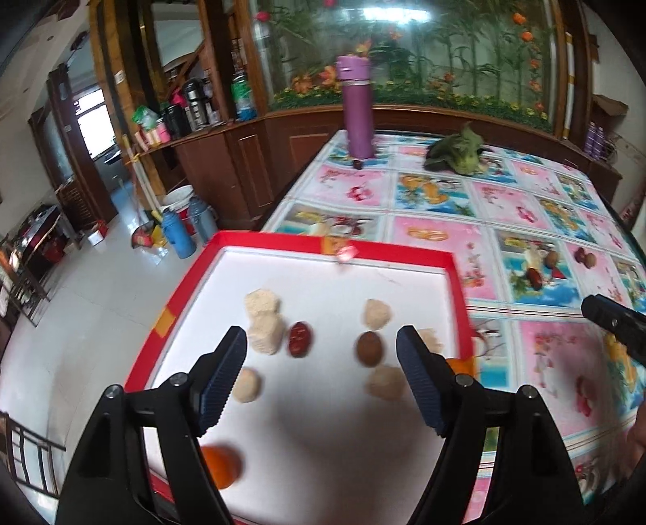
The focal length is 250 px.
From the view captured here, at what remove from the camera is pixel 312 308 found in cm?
22.1

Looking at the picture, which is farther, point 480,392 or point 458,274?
point 458,274

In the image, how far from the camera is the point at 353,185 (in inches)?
15.66

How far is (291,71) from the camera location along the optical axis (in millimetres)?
1053

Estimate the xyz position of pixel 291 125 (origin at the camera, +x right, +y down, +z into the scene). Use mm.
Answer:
(-161, -777, 1213)

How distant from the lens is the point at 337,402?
6.24 inches

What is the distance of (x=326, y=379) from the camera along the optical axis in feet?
0.566

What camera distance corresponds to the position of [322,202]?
35.9 centimetres

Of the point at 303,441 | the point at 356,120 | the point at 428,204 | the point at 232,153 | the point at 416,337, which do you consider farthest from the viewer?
the point at 232,153

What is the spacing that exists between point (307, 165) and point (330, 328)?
13.91 inches

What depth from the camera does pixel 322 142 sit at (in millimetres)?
1246

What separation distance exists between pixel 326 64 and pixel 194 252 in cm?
142.7

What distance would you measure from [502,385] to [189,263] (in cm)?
169.2

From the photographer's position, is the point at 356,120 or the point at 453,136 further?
the point at 356,120

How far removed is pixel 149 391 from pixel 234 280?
0.192 meters

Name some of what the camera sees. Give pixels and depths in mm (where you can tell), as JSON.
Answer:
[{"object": "tablecloth", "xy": [545, 343]}, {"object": "loose fruit", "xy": [588, 258]}, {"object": "orange", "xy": [221, 465], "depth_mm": 117}]

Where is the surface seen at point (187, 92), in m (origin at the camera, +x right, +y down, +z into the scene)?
(-0.890, -1.162, 1.176)

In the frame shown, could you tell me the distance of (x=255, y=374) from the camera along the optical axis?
0.548 feet
